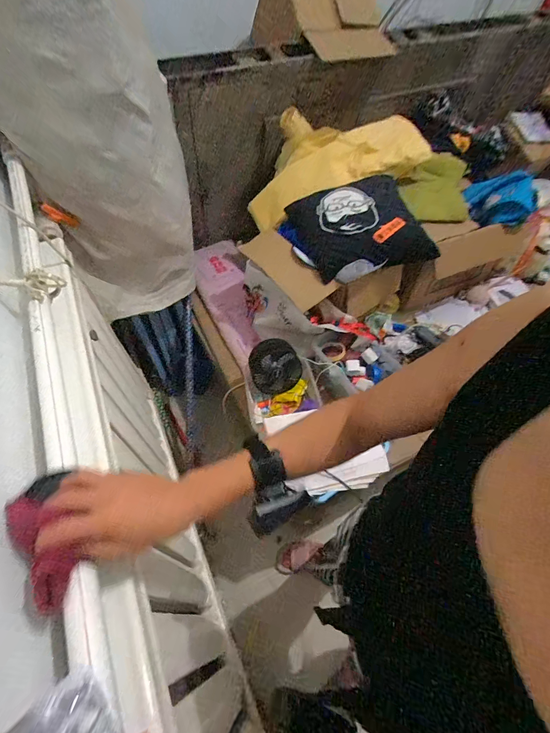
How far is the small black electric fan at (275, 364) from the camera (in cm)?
104.9
